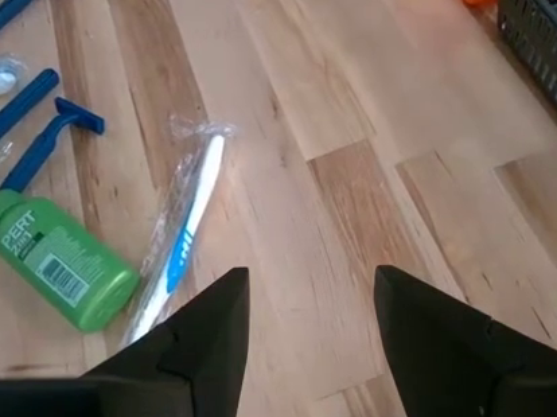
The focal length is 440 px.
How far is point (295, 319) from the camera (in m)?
0.215
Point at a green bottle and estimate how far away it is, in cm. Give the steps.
Pixel: (70, 267)
Opposite edges: (29, 281), (80, 226)
Span in pixels = √((80 − 29)² + (281 − 226)²) = 75 px
Real span ≈ 3.7 cm
Depth = focal length × real span ÷ span in pixels = 440 × 3.7 ÷ 75 = 21.7 cm
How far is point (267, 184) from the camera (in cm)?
24.6
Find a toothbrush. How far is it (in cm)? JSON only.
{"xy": [166, 280], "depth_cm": 22.1}
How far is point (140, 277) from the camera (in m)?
0.230
